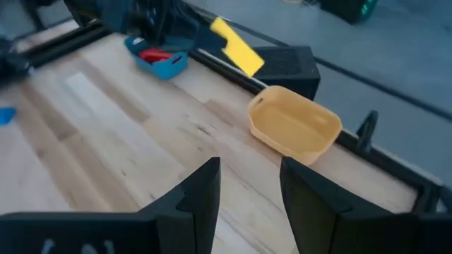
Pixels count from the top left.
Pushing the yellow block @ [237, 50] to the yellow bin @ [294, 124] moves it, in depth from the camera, farther
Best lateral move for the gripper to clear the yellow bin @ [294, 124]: left.
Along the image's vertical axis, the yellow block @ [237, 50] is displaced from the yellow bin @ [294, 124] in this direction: up.
